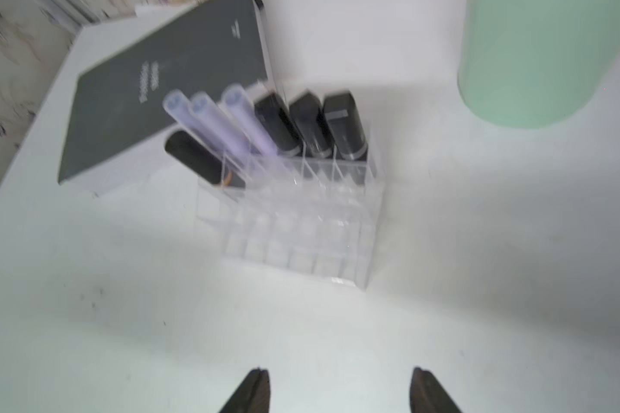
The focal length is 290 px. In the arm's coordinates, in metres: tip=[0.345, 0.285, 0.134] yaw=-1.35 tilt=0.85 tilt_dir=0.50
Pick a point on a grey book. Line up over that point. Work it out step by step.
Grey book: at (206, 51)
Going straight down, the gripper lands at: (388, 357)
Offset right in the picture ≈ -0.181 m
Offset up in the picture ≈ 0.288 m
Picture right, in the arm's axes = (cos(yaw), sin(yaw)) = (cos(-1.35), sin(-1.35)) = (0.219, -0.976)
Picture up, in the arm's axes = (-sin(yaw), cos(yaw)) = (0.976, 0.219)
Move = offset right × picture right + offset up × picture up = -0.181 × (0.219, -0.976) + 0.288 × (0.976, 0.219) = (0.241, 0.240) m
Target = tip + move = (0.345, 0.285) + (0.241, 0.240) = (0.586, 0.525) m
Distance to move = √(0.241² + 0.240²) = 0.340 m
Lined up before the move (within 0.02 m)? 0.340 ≥ 0.02, so no
